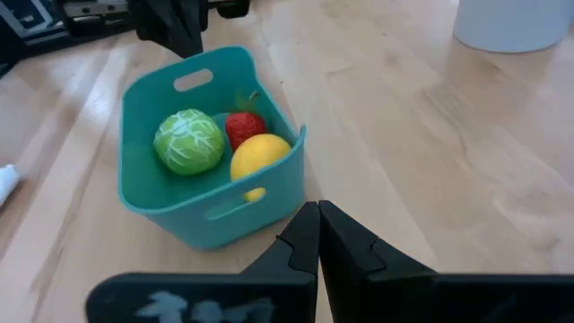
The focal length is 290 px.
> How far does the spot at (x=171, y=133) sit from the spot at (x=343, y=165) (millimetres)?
About 126 mm apart.
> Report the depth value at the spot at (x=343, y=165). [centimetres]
Somewhere near 21.4 cm.
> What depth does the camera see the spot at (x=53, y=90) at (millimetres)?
Maybe 393 mm.
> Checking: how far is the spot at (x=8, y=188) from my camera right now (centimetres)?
Close to 25.0 cm.
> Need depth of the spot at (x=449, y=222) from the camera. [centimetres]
I'd say 17.0 cm.
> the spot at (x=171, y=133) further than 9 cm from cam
yes
